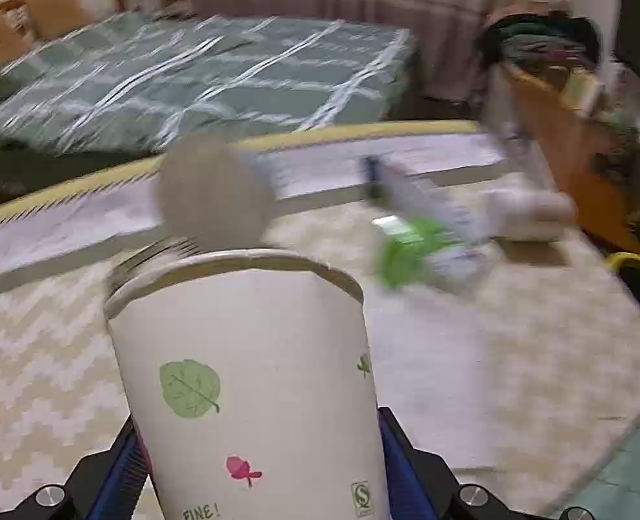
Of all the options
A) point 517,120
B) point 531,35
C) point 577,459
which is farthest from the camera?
point 531,35

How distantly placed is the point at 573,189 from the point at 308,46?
1127 mm

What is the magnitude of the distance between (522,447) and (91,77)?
1568mm

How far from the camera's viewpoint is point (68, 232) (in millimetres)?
270

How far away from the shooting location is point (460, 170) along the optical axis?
391 millimetres

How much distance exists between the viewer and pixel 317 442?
0.260 feet

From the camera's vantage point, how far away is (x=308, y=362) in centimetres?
8.6

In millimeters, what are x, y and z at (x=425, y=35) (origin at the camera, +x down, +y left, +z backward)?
(-1639, -816, -2491)

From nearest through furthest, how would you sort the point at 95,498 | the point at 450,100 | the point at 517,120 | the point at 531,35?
1. the point at 95,498
2. the point at 517,120
3. the point at 531,35
4. the point at 450,100

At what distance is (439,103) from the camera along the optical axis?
273.5 cm

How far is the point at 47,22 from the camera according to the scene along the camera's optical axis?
5.229ft

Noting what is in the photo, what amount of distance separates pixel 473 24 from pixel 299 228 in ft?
9.413

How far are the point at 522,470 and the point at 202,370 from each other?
0.635 feet

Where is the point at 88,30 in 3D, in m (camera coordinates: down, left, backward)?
(-1.395, 1.224, -1.716)

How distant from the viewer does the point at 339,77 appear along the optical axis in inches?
43.64

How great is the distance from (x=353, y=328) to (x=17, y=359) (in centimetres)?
22.3

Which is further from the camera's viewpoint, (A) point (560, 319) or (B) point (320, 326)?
(A) point (560, 319)

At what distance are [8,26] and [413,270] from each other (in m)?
2.441

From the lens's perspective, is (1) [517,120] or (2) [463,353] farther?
(1) [517,120]

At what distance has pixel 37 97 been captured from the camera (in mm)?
1082

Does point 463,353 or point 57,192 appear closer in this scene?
point 463,353

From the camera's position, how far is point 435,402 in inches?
8.10

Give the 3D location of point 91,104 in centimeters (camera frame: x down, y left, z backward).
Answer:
(-47.8, 62.7, -94.5)
